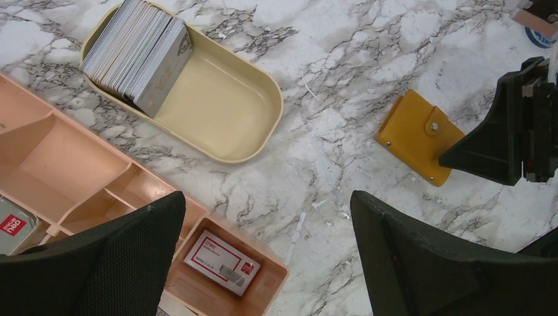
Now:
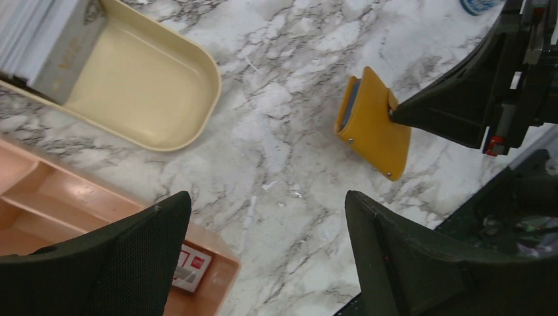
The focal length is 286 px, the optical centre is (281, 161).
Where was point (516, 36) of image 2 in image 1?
moved
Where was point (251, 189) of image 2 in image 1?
[301, 206]
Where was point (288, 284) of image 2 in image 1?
[330, 303]
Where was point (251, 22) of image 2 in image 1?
[312, 53]
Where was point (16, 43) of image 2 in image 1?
[130, 69]
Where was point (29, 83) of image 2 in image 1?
[134, 100]
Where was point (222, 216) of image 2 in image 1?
[273, 229]
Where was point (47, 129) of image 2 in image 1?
[137, 138]
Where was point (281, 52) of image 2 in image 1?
[339, 81]
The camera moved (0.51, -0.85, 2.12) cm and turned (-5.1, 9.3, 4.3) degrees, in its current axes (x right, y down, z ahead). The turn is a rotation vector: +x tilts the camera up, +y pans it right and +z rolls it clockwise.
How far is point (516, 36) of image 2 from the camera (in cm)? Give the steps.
Same point in image 1: it moved, so can't triangulate
Estimated depth ≈ 17.5 cm
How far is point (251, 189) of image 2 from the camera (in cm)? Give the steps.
Same point in image 1: (301, 206)
Lens distortion: small
With the camera's turn undone = (301, 206) rotated by (5.1, -9.3, -4.3) degrees = (257, 180)
Parallax in y = 180 − 189 = -9 px, too small to triangulate
Estimated depth ≈ 30.7 cm
